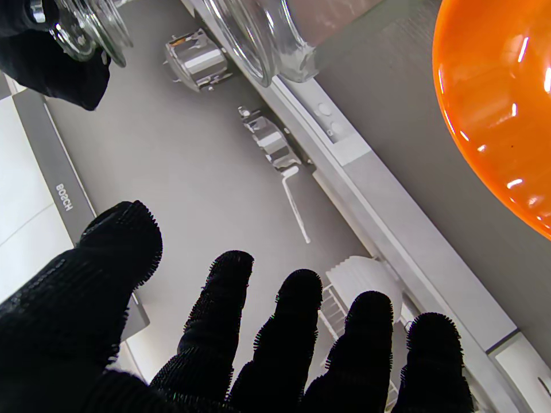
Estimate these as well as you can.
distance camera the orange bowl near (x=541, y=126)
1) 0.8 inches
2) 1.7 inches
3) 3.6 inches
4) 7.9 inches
4
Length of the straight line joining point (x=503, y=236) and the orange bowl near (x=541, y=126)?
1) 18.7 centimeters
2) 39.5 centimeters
1
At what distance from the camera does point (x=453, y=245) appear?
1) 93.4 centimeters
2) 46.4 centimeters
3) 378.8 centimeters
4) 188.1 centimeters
2
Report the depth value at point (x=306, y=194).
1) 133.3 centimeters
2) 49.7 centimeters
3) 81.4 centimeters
2
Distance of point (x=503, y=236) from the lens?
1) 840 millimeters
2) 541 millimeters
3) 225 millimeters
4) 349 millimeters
4
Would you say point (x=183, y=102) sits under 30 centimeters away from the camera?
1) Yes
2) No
2
